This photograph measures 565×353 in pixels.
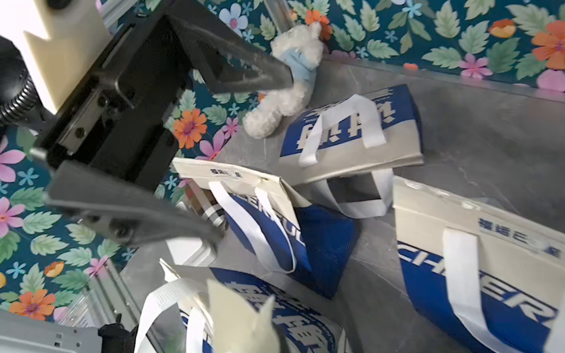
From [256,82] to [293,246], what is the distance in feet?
1.022

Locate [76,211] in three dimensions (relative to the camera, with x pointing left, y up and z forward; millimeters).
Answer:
(109, -17, 169)

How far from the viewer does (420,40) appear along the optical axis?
686 millimetres

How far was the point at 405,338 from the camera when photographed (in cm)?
48.0

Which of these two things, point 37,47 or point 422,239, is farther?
point 422,239

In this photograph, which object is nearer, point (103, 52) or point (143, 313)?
point (103, 52)

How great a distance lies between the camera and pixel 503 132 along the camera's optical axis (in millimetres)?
586

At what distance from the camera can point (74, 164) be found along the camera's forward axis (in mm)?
161

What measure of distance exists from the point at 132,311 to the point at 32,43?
699 millimetres

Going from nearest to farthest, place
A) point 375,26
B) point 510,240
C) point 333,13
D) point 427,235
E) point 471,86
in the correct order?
point 510,240, point 427,235, point 471,86, point 375,26, point 333,13

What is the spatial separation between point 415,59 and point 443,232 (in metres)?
0.522

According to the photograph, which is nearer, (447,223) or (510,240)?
(510,240)

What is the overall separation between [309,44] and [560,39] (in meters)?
0.429

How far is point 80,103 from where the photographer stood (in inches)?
6.44

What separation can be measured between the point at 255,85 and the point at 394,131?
302 millimetres

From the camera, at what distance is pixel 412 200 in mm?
304

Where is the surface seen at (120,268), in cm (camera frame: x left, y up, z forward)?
(39.9, -20.9, 80.6)

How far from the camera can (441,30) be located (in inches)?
25.18

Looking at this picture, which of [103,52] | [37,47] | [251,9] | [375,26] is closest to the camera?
[37,47]

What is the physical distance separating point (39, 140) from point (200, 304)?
0.222 meters

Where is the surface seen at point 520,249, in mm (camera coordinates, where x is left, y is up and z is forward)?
(-172, -48, 265)

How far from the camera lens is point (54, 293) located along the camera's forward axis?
30.12 inches

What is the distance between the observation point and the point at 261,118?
0.750 meters
